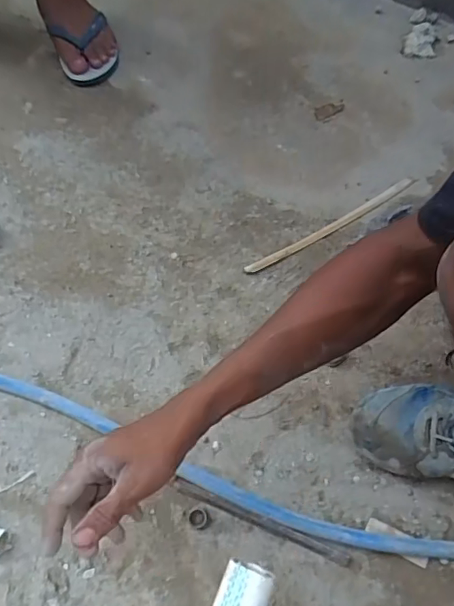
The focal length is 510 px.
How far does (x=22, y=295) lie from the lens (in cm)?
73.3

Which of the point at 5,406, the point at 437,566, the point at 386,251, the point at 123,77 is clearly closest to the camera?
the point at 386,251

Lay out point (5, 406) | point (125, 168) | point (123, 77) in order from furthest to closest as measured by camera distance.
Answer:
point (123, 77)
point (125, 168)
point (5, 406)

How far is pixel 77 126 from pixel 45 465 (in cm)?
54.4

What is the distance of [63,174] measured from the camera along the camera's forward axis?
83.5 cm

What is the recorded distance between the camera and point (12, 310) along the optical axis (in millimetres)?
720

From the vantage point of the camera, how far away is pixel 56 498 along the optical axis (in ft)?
1.36

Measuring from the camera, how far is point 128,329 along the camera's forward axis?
0.69 m

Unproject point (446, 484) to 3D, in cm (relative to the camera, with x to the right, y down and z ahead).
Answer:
(25.4, 21.1, 55.7)

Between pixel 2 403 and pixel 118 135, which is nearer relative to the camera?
pixel 2 403

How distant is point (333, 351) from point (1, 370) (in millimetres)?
440

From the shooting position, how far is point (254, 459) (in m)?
0.59

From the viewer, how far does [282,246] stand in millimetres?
735

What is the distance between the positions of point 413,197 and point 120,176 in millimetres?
449

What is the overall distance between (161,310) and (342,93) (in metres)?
0.49

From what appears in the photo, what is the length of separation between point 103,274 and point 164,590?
41.4cm

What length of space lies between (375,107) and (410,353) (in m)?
0.45

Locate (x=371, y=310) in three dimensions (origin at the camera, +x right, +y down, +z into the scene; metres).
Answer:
(0.125, 0.007, 0.429)

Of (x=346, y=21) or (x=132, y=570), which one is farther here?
(x=346, y=21)

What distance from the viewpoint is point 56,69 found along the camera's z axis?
95.1 cm

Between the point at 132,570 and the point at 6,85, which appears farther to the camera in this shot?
the point at 6,85

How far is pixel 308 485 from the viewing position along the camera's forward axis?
570 mm

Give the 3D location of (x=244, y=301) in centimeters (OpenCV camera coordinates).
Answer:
(2.6, 0.1, 70.2)
